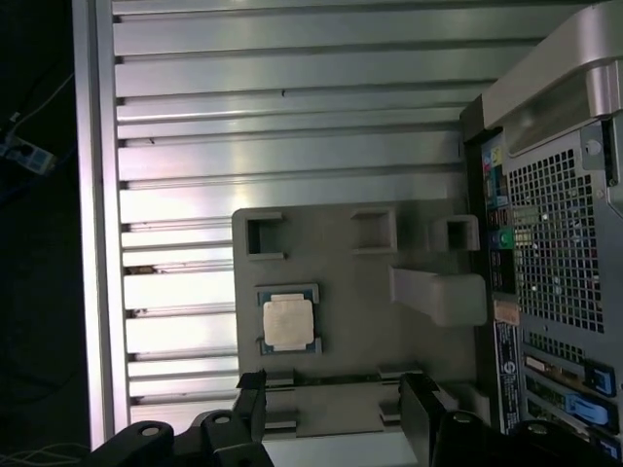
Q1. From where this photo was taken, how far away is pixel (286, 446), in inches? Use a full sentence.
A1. Pixel (286, 446) has a depth from the camera of 13.8 inches.

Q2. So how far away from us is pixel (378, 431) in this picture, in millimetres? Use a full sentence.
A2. The range from the camera to pixel (378, 431) is 350 millimetres.

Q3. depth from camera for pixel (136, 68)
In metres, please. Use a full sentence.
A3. Pixel (136, 68) lies at roughly 0.359 metres from the camera.

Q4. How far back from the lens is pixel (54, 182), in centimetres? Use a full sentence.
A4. Measured from the camera, pixel (54, 182) is 113.4 centimetres away.

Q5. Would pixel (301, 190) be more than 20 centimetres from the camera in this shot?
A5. Yes

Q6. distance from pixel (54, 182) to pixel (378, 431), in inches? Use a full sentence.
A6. The Euclidean distance from pixel (54, 182) to pixel (378, 431) measures 46.9 inches.

